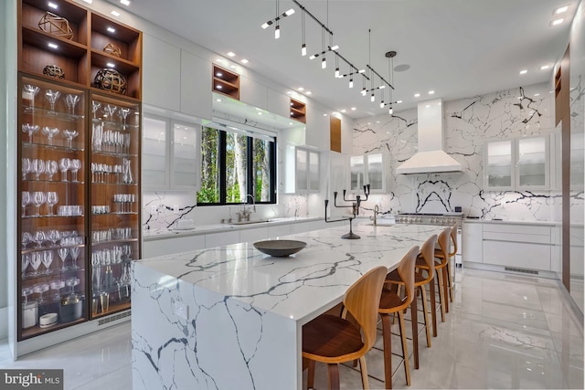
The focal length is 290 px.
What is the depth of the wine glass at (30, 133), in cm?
245.1
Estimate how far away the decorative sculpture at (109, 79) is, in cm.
292.0
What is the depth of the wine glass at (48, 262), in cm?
253.9
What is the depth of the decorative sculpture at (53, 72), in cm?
257.2
